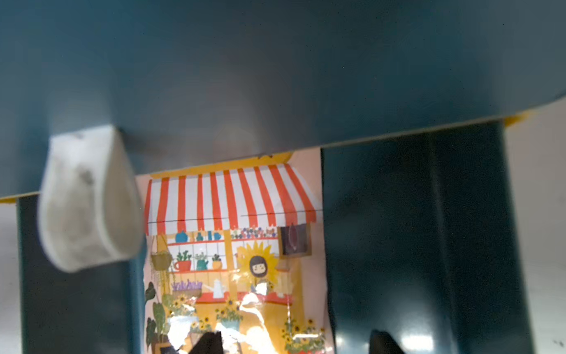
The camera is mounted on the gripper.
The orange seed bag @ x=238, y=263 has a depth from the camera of 6 in.
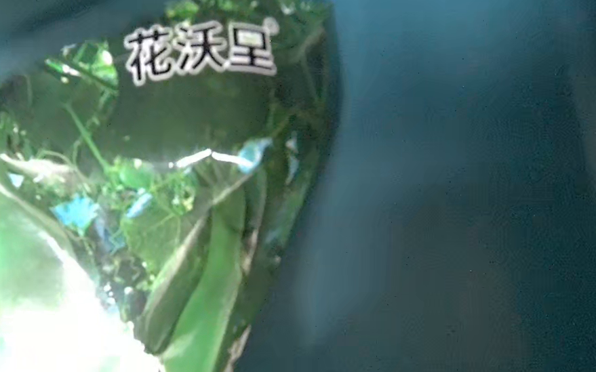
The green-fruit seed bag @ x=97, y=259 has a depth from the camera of 4 in.
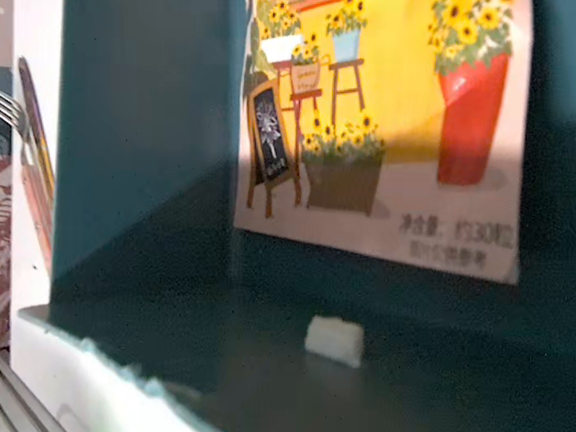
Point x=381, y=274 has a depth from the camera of 6 in.
